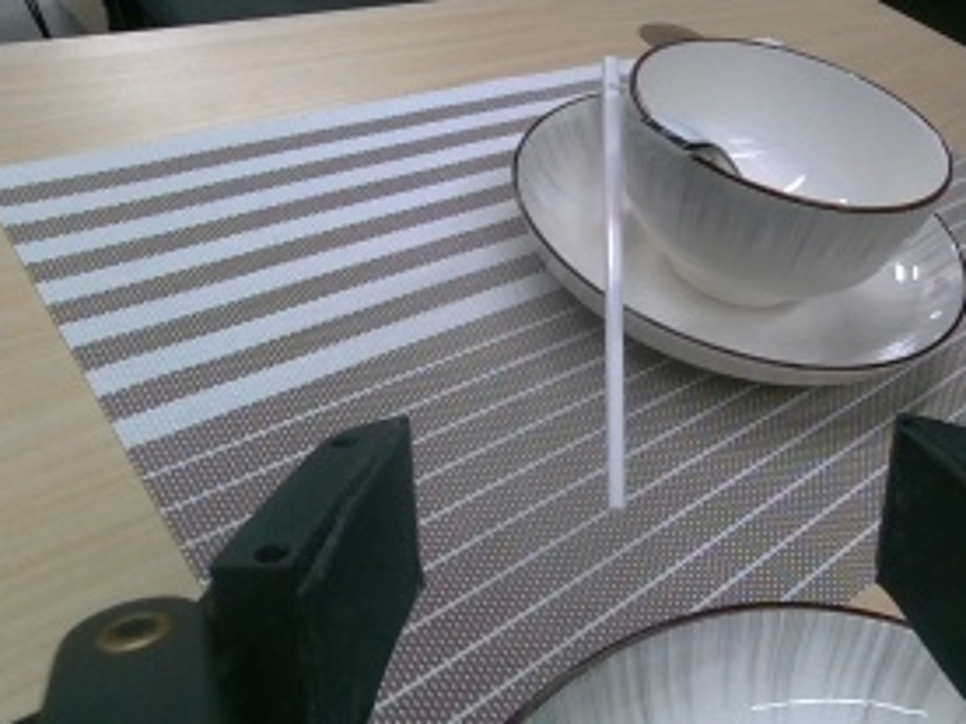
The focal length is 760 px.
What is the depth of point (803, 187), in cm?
29.8
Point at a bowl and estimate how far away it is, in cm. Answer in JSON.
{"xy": [775, 236], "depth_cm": 23.1}
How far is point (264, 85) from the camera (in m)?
0.351
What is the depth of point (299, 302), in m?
0.260
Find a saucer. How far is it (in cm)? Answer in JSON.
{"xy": [838, 341], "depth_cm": 28.6}
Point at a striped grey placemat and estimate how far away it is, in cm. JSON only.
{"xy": [295, 288], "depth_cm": 26.4}
